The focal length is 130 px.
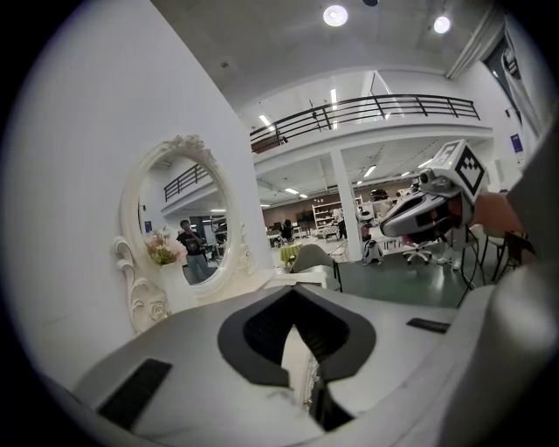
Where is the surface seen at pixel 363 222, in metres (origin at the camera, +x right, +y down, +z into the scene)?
(1.524, 0.069, 2.397)

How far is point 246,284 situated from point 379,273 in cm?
202.7

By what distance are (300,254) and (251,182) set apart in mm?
983

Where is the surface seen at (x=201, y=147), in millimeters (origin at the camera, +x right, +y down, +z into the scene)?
(-407, -343, 521)

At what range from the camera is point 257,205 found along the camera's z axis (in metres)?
1.054

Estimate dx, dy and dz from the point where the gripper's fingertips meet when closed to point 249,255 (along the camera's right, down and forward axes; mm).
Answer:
(-237, 173, 672)

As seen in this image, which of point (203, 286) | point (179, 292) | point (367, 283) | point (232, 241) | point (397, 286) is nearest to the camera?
point (179, 292)

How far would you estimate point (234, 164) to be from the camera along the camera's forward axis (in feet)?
2.708

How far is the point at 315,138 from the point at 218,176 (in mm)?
2313

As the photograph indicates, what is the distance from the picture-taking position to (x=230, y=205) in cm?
72.0

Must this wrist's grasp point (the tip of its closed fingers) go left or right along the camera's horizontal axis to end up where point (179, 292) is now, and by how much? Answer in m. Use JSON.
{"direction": "left", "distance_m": 0.325}

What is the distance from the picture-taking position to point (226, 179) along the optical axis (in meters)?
0.689

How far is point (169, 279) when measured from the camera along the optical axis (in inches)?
11.21

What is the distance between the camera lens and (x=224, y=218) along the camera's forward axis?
72.3 centimetres

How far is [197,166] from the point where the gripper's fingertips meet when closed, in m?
0.710

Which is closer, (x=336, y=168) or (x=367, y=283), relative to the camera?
(x=367, y=283)

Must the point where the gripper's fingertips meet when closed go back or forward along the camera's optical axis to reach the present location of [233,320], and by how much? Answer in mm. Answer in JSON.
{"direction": "back", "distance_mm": 56}

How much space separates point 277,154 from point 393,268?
117.73 inches

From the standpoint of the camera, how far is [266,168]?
9.162ft

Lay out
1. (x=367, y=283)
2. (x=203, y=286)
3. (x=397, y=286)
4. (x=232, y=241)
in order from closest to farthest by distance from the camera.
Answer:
(x=203, y=286) < (x=232, y=241) < (x=397, y=286) < (x=367, y=283)

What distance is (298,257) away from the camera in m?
1.516

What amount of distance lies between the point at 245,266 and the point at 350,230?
224.1 cm

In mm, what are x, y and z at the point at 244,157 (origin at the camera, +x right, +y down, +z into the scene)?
(-336, -495, 985)

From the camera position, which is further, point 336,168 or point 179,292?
point 336,168

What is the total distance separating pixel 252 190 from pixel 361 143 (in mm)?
2359

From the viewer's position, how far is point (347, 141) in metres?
2.212
